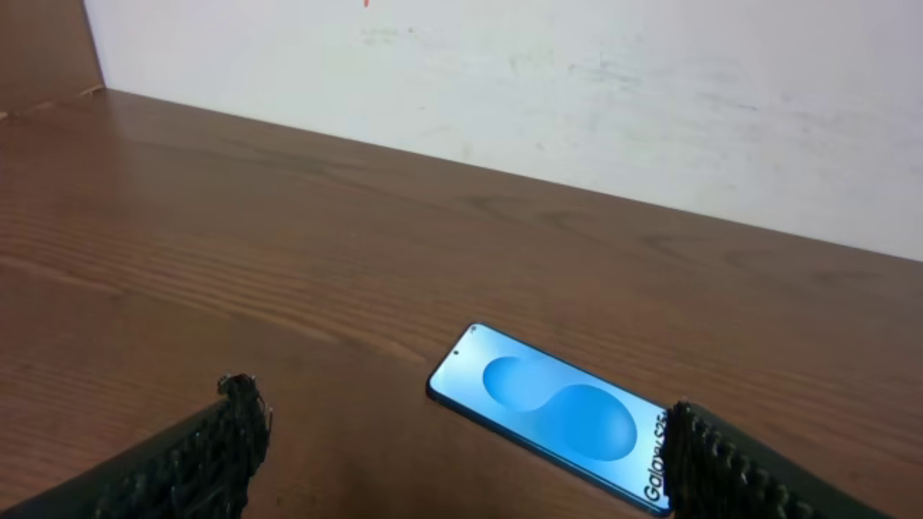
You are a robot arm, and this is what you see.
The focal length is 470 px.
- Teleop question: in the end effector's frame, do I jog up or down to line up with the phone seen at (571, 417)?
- down
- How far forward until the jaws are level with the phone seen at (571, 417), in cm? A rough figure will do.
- approx. 15 centimetres
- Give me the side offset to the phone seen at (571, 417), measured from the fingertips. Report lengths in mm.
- right: 68 millimetres
